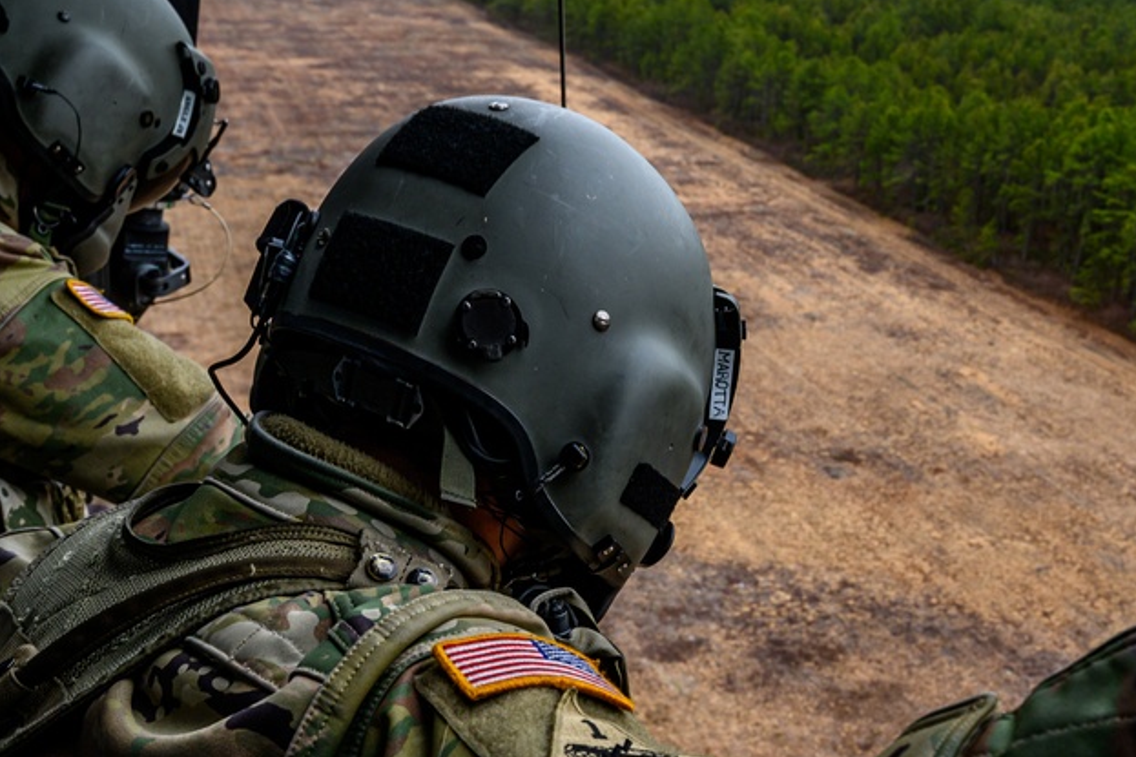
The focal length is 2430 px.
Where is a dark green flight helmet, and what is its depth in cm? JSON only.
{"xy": [511, 323], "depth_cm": 125.4}
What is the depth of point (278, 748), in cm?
106.5
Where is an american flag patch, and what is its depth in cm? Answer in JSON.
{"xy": [522, 666], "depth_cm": 107.0}
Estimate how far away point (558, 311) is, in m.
1.290
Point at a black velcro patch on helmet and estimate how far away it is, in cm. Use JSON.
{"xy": [456, 148], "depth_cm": 129.8}
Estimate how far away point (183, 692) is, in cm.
110.6
